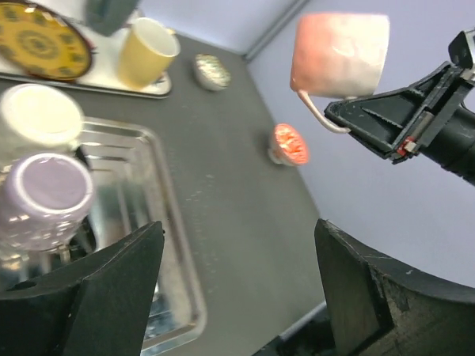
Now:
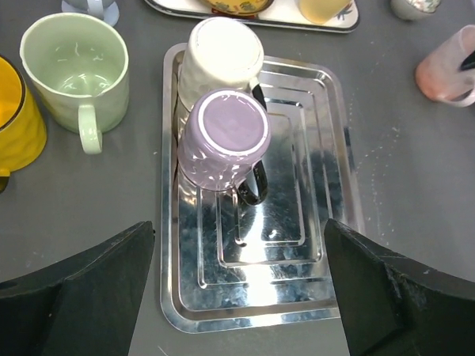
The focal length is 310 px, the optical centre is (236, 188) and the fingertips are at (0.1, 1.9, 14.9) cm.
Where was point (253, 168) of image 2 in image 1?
[80, 223]
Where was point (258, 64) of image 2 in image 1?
[77, 127]
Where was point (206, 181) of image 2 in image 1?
[29, 242]
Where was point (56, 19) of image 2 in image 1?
out of view
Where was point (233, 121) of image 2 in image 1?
[54, 181]
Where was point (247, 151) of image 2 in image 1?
[71, 208]
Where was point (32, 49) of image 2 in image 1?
out of view
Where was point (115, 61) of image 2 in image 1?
out of view
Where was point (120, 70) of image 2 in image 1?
out of view
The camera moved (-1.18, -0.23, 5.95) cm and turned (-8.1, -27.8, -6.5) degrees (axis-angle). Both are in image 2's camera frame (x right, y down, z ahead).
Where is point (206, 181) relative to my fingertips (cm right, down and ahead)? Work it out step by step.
In image 1: (29, 242)
Lens distortion: small
Corrected for the turn = (29, 242) rotated by (8.1, 27.8, 6.5) degrees = (203, 180)
Disparity in x = 203 - 206 = -3 px, too small to triangulate
Depth ~ 34.2 cm
Right of the camera = (x - centre x) * depth / focal length = (206 - 236) * 34.2 / 310 = -3.3 cm
Down from the camera = (y - centre y) * depth / focal length = (181 - 188) * 34.2 / 310 = -0.8 cm
From the fingertips = (right, down, depth) - fingertips = (-3.3, -0.8, 34.2) - (0.1, 1.9, 14.9) = (-3.4, -2.7, 19.3) cm
Between the fingers? no
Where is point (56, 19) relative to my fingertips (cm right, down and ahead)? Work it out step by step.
In image 1: out of view, so can't triangulate
Depth ~ 27.3 cm
Right of the camera ~ -16.0 cm
Down from the camera ~ -15.1 cm
From the fingertips = (right, down, depth) - fingertips = (-16.0, -15.1, 27.3) - (0.1, 1.9, 14.9) = (-16.1, -17.0, 12.4) cm
Between the fingers? no
